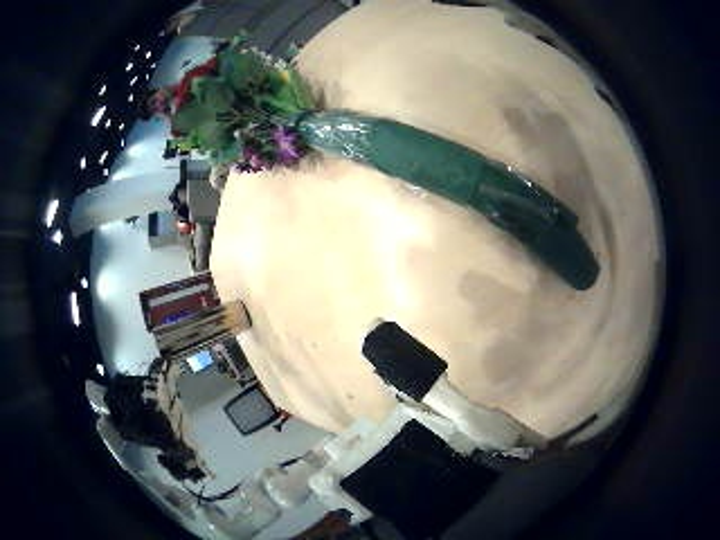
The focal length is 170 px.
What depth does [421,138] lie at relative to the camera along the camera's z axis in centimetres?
8.3

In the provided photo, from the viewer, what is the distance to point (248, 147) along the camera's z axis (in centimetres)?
14.0

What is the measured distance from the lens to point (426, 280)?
149 millimetres

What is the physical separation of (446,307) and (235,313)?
0.510 meters

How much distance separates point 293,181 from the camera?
8.56 inches

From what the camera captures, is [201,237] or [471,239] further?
[201,237]

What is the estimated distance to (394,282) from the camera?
16.7 cm

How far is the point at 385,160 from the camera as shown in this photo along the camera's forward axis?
0.327 feet

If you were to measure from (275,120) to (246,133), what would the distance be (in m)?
0.041

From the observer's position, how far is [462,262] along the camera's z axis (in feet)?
0.421

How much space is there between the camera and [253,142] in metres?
0.144

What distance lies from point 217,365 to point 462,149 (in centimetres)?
243.3

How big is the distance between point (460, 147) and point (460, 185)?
0.084ft

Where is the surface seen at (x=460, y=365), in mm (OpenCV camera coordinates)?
(108, 103, 143)

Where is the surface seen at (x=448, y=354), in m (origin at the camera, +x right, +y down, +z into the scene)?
(0.095, 0.091, 0.148)

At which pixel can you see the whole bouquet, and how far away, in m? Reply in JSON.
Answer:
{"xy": [383, 154], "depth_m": 0.097}

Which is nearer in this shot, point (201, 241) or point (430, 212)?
point (430, 212)

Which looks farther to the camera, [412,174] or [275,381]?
[275,381]
